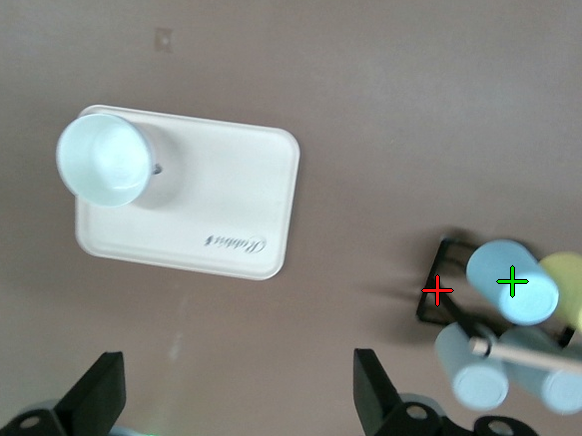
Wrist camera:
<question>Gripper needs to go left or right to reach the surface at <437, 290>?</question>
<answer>right</answer>
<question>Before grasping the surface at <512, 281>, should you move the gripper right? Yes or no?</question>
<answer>yes</answer>
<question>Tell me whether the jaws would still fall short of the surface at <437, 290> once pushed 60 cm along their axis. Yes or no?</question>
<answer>no</answer>
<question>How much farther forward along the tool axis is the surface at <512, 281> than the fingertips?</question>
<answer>23.7 cm</answer>
